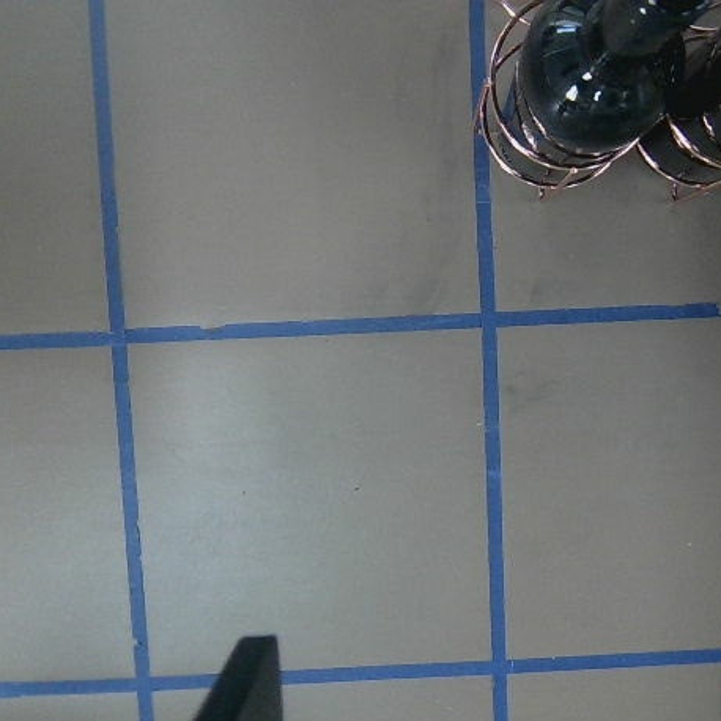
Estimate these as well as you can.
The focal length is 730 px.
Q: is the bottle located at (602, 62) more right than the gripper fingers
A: Yes
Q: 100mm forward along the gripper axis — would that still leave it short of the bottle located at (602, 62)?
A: Yes
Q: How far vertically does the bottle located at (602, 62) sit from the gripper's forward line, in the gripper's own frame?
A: 173mm up
